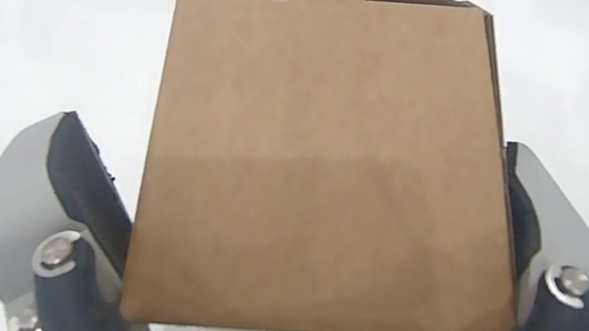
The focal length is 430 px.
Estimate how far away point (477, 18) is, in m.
0.113
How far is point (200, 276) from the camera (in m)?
0.086
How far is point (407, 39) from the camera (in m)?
0.108
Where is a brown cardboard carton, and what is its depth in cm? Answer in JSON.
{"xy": [323, 183], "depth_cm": 9.4}
